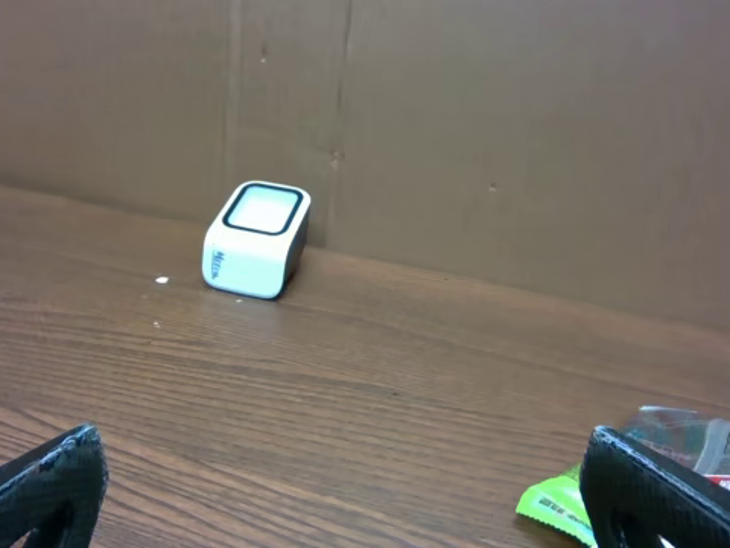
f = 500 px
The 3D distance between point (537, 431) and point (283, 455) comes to 197 mm.
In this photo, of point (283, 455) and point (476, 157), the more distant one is point (476, 157).
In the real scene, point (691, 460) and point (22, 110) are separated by 852 mm, point to point.
